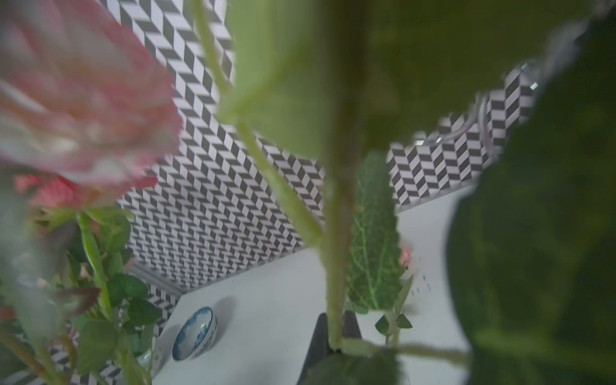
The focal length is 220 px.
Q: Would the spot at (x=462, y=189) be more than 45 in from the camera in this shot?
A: No
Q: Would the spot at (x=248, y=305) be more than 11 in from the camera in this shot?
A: Yes
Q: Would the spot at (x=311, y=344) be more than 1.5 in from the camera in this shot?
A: Yes
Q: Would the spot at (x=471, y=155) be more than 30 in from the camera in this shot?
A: No
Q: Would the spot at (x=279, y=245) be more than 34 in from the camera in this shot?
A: No
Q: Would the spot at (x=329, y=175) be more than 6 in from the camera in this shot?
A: No
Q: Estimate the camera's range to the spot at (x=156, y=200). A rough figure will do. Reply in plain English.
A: About 22 in.
